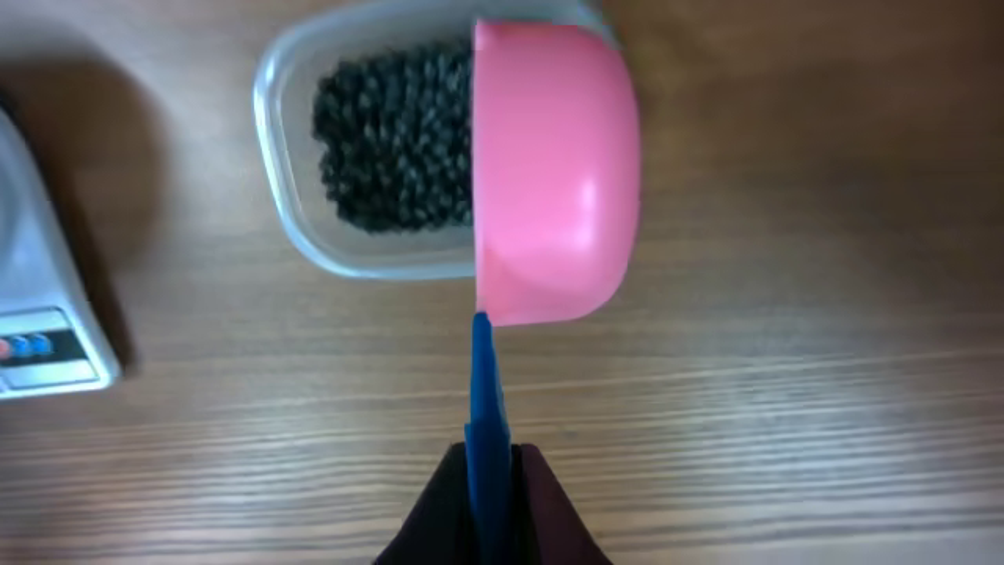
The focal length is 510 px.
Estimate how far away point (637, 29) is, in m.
0.269
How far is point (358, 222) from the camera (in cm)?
26.7
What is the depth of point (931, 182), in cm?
28.2
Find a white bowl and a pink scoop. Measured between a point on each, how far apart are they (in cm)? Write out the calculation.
White bowl: at (353, 32), depth: about 21.6 cm
Pink scoop: at (556, 107), depth: about 15.1 cm
Offset in the image plane: about 9.6 cm
Depth offset = 21.6 - 15.1 = 6.5 cm
Total distance = sqrt(offset in the image plane^2 + depth offset^2) = sqrt(9.6^2 + 6.5^2) = 11.6 cm
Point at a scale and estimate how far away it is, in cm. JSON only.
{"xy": [57, 355], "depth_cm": 32.6}
